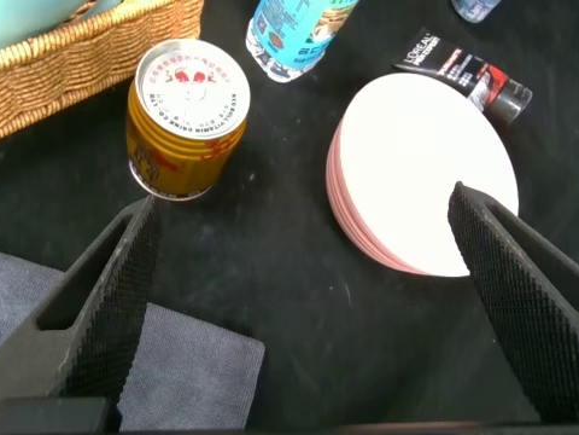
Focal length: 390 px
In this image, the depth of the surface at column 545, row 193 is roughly 41.5 centimeters.
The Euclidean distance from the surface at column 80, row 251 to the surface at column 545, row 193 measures 43.9 centimeters.
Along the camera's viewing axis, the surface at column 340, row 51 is 36.1 centimeters out.
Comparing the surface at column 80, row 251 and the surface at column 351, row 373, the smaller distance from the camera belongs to the surface at column 80, row 251.
